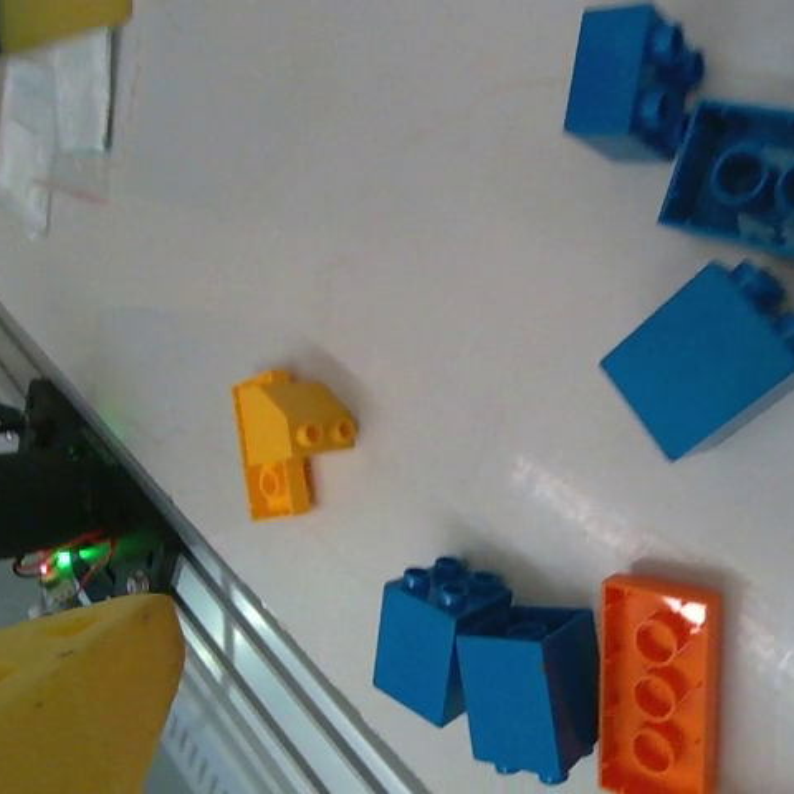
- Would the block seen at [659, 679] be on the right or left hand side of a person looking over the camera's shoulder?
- Right.
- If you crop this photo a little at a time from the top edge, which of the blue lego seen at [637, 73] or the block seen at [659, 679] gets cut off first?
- The blue lego.
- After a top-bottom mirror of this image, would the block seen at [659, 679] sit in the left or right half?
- Right.
